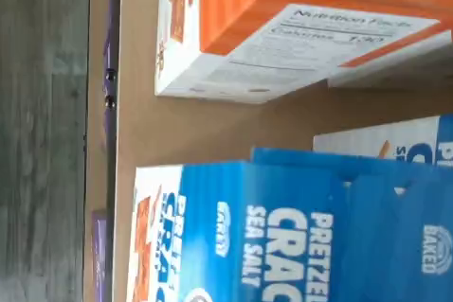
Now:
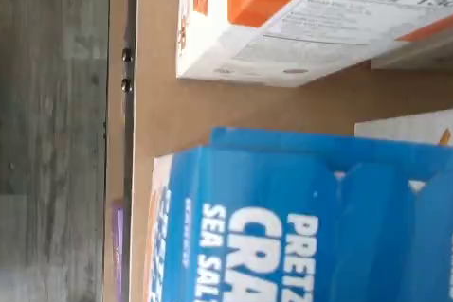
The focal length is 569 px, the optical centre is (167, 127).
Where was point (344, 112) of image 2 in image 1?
[304, 126]
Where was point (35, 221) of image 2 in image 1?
[16, 232]
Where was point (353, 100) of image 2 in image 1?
[312, 115]
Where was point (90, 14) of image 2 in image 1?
[70, 31]
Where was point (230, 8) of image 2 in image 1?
[201, 40]
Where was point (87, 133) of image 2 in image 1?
[67, 146]
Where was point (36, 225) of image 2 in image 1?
[17, 237]
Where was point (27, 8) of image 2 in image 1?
[8, 25]
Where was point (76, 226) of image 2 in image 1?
[56, 237]
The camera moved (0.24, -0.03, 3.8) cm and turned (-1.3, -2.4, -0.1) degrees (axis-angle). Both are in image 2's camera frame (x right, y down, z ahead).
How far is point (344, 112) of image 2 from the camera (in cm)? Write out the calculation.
In image 1: (304, 126)
Lens distortion: small
With the camera's turn undone = (304, 126) rotated by (1.3, 2.4, 0.1) degrees = (330, 113)
Disparity in x = 330 - 344 = -14 px
Pixels from centre = 330 - 167 = 163 px
Depth = (focal length * move right - pixels from centre * move ahead) / disparity = (569 * 0.24 - 163 * 3.8) / (-14) = (136.56 - 619.4) / (-14) = -482.84 / (-14) = 34.5 cm
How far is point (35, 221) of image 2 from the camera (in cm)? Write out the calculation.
In image 1: (16, 232)
Lens distortion: small
With the camera's turn undone = (16, 232) rotated by (1.3, 2.4, 0.1) degrees = (42, 217)
Disparity in x = 42 - 35 = 7 px, too small to triangulate
Estimated depth ≈ 101.5 cm
